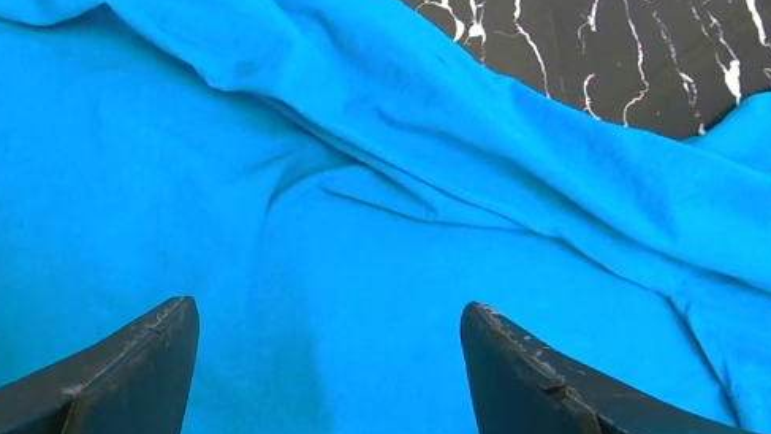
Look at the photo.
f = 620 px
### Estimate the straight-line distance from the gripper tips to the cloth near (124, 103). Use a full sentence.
The distance from the fingertips to the cloth is 154 mm.

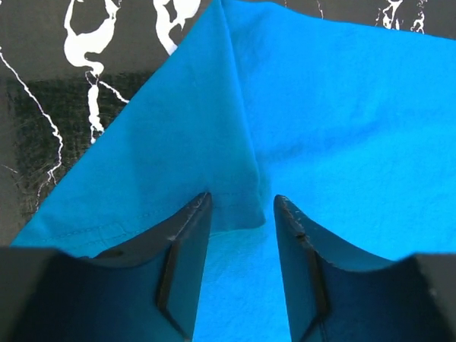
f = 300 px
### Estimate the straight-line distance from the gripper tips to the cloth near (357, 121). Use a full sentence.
The distance from the fingertips to the cloth is 82 mm.

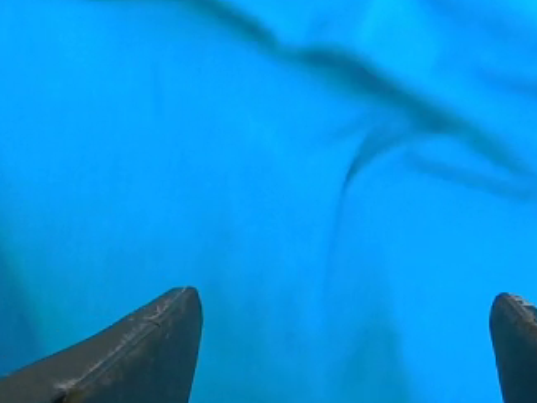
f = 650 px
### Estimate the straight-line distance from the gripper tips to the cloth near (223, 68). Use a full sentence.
The distance from the fingertips to the cloth is 129 mm.

